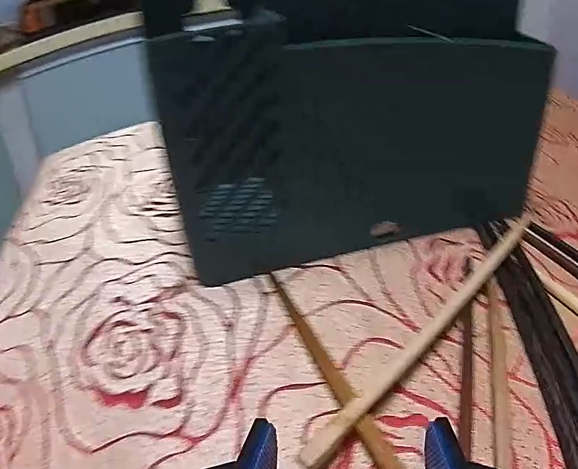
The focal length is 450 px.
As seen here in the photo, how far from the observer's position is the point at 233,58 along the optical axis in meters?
0.170

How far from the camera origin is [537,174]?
0.312m

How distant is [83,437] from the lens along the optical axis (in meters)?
0.159

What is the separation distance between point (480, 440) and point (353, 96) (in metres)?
0.151

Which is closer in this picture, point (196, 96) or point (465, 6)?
point (196, 96)

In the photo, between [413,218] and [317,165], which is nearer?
[317,165]

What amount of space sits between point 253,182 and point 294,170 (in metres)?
0.019

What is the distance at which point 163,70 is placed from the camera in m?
0.167

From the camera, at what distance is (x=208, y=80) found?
0.567ft

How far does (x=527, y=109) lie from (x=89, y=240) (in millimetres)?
280

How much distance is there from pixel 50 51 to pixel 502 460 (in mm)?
1081

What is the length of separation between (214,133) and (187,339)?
0.092 metres

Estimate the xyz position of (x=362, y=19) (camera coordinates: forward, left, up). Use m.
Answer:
(0.213, -0.034, 0.113)

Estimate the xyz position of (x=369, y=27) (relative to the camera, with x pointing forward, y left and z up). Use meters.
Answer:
(0.216, -0.038, 0.111)

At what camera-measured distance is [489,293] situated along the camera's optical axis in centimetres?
20.2

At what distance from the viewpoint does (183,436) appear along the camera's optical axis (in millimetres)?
156

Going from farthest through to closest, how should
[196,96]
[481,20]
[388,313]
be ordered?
1. [481,20]
2. [388,313]
3. [196,96]

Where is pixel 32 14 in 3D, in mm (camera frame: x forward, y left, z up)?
(1125, 818, 731)

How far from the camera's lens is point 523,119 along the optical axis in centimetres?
21.8

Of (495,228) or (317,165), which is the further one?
(495,228)

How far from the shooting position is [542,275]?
0.693 feet

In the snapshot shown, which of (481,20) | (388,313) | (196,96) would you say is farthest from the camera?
(481,20)

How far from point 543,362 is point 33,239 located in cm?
33.3
